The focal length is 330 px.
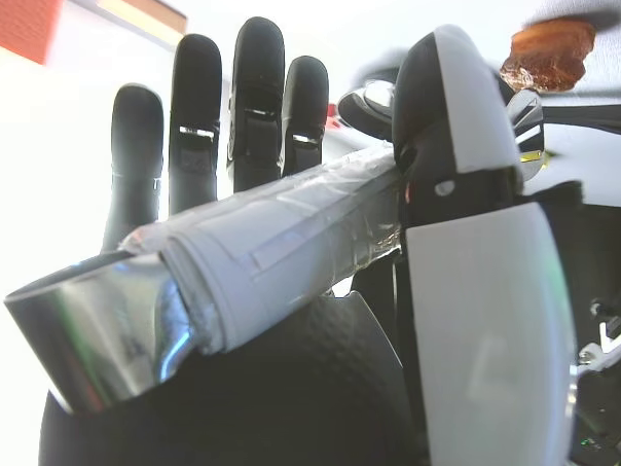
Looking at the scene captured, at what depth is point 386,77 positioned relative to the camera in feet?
1.008

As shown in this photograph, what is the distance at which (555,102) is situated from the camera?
0.918ft

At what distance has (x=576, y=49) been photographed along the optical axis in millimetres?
187

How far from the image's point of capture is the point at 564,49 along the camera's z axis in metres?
0.188

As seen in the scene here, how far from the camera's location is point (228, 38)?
0.301m
